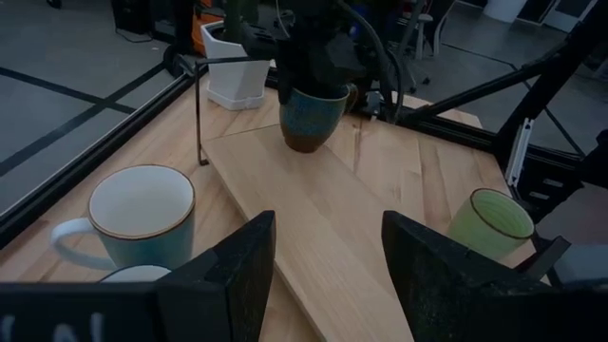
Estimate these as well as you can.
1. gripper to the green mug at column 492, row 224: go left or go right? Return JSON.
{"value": "right"}
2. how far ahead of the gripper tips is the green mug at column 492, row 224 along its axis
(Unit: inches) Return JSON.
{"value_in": 10.2}
